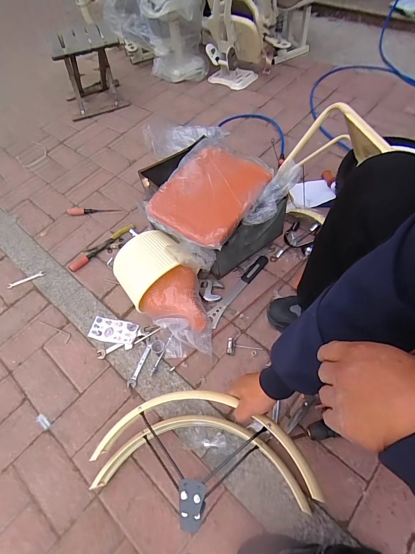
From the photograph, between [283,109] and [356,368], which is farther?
[283,109]

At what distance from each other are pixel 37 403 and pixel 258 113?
1.32 meters

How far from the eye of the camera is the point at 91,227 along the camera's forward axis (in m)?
1.10

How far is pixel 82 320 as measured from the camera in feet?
2.97

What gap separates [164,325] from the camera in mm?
788

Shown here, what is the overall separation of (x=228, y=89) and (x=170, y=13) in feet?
1.26

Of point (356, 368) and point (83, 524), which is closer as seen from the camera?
point (356, 368)

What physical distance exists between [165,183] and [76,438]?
68.2 cm

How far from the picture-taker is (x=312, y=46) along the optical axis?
147.7 cm

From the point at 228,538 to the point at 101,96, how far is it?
172.9 centimetres

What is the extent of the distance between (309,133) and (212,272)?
478 millimetres

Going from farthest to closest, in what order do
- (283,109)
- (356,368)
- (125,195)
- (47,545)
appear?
(283,109)
(125,195)
(47,545)
(356,368)

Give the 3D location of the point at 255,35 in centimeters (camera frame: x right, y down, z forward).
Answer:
(21.1, -106.4, 136.5)

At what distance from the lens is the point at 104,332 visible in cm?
88.1

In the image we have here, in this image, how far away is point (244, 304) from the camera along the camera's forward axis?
0.89 metres

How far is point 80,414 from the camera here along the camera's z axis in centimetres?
75.5

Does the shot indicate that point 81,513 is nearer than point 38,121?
Yes

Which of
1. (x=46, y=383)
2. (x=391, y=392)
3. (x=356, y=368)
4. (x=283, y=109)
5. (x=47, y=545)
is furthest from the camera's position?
(x=283, y=109)

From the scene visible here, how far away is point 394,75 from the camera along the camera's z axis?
1321 mm

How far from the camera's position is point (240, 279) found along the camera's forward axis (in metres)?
0.94

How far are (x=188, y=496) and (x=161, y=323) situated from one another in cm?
37.2

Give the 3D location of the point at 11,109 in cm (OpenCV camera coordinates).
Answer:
(-96.9, -83.0, 151.3)

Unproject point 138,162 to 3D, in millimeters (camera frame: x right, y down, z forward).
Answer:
(-276, -460, 1242)
